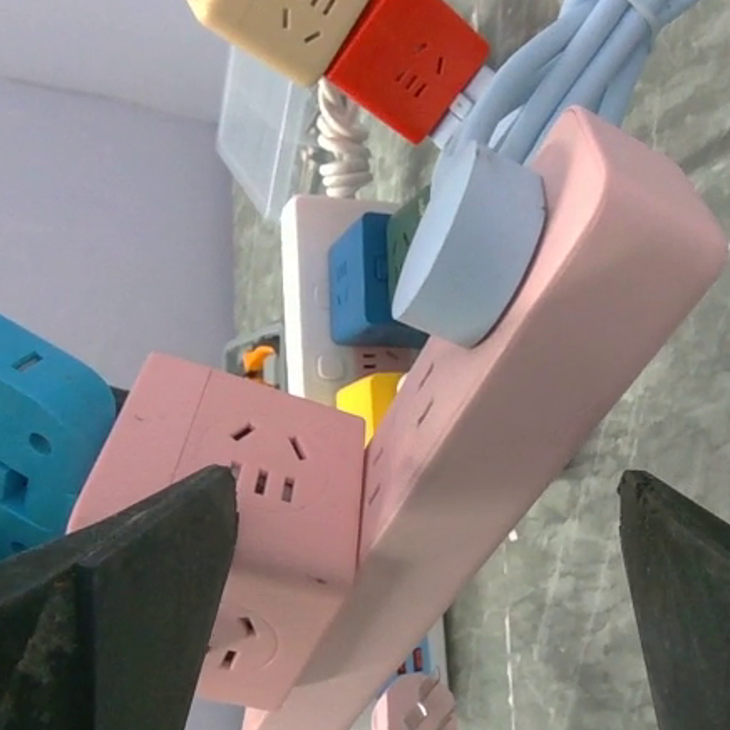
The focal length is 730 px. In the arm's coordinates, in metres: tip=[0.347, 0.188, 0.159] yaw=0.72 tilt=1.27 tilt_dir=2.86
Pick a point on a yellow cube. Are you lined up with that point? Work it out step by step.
Yellow cube: pixel (374, 389)
Spot straight below the gripper: (425, 481)
Gap right in the picture ≈ -0.196 m
Gap up in the picture ≈ 0.032 m
Picture right, in the arm's axes = (cos(yaw), sin(yaw)) = (cos(0.72), sin(0.72)) = (0.752, 0.659)
Picture up, in the arm's axes = (-sin(yaw), cos(yaw)) = (-0.659, 0.752)
Move = gap right × picture right + gap up × picture up = -0.196 × (0.752, 0.659) + 0.032 × (-0.659, 0.752) = (-0.168, -0.105) m
New position = tip + move = (0.347, 0.188) + (-0.168, -0.105) = (0.179, 0.083) m
Distance to move = √((-0.168)² + (-0.105)²) = 0.198 m
Lined up (within 0.02 m)? 0.198 ≥ 0.02, so no
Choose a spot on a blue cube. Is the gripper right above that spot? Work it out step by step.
Blue cube: pixel (364, 325)
Spot straight below the gripper: (425, 481)
Gap right in the picture ≈ -0.206 m
Gap up in the picture ≈ 0.065 m
Picture right, in the arm's axes = (cos(yaw), sin(yaw)) = (cos(0.72), sin(0.72)) = (0.752, 0.659)
Picture up, in the arm's axes = (-sin(yaw), cos(yaw)) = (-0.659, 0.752)
Move = gap right × picture right + gap up × picture up = -0.206 × (0.752, 0.659) + 0.065 × (-0.659, 0.752) = (-0.198, -0.087) m
New position = tip + move = (0.347, 0.188) + (-0.198, -0.087) = (0.149, 0.101) m
Distance to move = √((-0.198)² + (-0.087)²) = 0.216 m
Lined up (within 0.02 m)? 0.216 ≥ 0.02, so no
